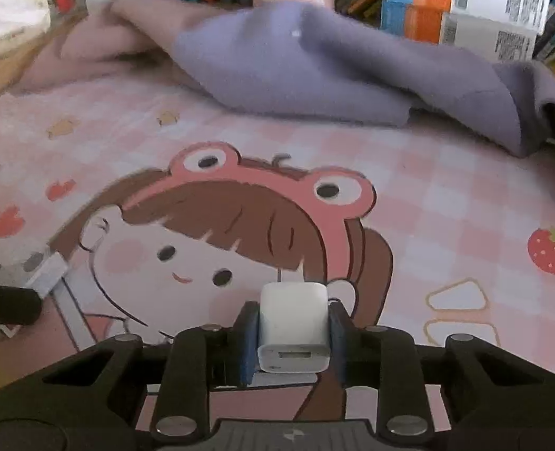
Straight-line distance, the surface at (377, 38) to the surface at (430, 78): 2.0 inches.
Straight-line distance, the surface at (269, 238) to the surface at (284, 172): 2.3 inches.
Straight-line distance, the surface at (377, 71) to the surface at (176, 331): 8.9 inches.
